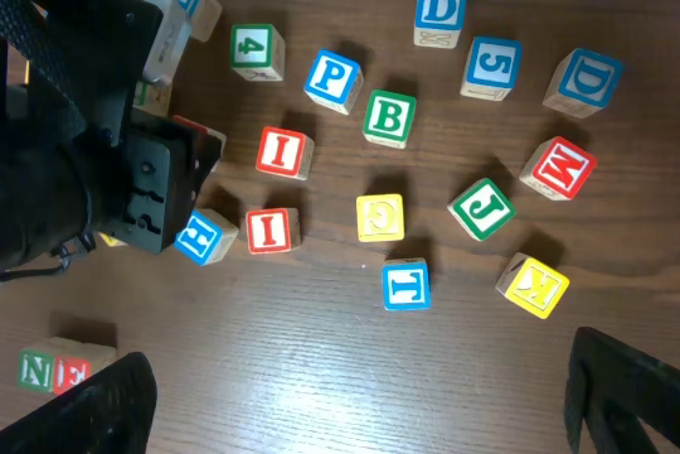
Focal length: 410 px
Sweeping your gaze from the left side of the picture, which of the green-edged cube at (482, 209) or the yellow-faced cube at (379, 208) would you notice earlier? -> The yellow-faced cube
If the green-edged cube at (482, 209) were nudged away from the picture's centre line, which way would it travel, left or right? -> Right
